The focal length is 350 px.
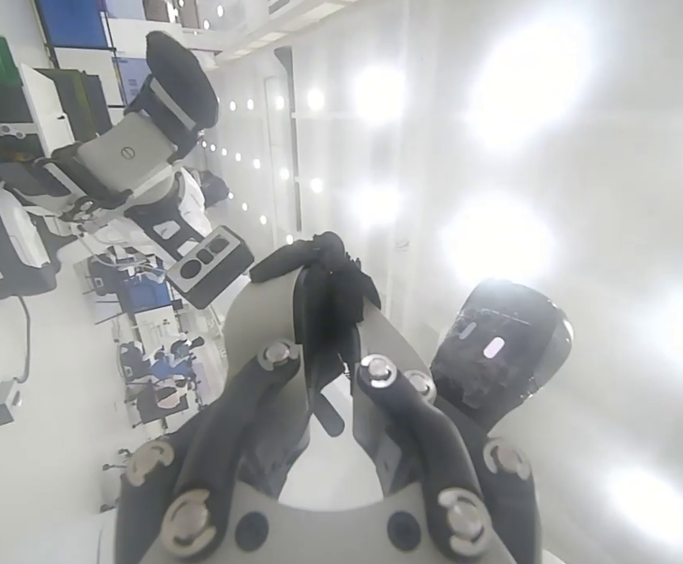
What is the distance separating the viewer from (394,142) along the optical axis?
326.39 inches

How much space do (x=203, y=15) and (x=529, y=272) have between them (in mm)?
10522

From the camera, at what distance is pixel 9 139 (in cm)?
240.8

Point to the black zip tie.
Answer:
(326, 295)

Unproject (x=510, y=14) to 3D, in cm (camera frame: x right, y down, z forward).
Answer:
(270.3, -429.3, 568.7)

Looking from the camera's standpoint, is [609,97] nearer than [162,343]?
Yes

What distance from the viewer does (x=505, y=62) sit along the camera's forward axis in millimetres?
5893

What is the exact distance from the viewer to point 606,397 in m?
5.779

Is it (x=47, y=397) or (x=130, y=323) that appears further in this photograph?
(x=130, y=323)

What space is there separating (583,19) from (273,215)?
354.43 inches

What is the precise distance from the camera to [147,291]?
614.6 cm

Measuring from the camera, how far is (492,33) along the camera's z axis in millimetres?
5992

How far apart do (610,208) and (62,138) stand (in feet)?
20.477

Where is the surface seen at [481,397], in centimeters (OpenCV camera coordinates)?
(21.0, 17.3, 53.5)

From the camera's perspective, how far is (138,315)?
661.0cm

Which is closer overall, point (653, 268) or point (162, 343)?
point (653, 268)

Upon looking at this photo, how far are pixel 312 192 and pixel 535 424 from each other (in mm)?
8485

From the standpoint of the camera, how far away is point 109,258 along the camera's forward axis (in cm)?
543.0
